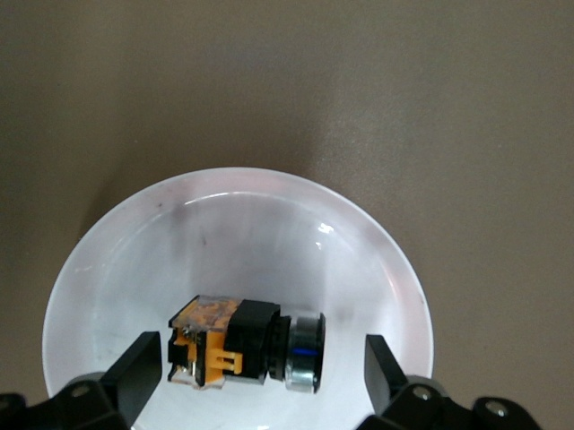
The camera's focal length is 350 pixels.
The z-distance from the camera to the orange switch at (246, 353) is 14.4 cm.
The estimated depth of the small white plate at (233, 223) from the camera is 17.2 cm.
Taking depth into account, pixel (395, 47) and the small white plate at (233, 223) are 11.7 cm apart.
